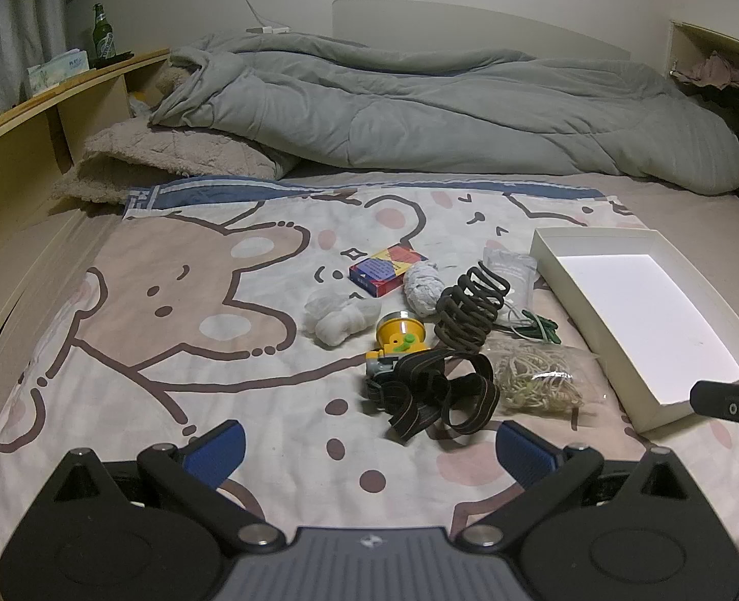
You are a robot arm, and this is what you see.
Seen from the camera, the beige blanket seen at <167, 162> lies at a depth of 0.62 metres.
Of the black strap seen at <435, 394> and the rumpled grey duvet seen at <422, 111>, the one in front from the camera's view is the black strap.
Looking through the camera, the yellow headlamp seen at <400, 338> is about 0.36 metres away.
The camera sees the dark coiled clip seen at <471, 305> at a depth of 0.39 metres.
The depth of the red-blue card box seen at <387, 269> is 0.50 metres.
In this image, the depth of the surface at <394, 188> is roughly 0.64 metres.
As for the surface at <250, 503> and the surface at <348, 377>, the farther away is the surface at <348, 377>.
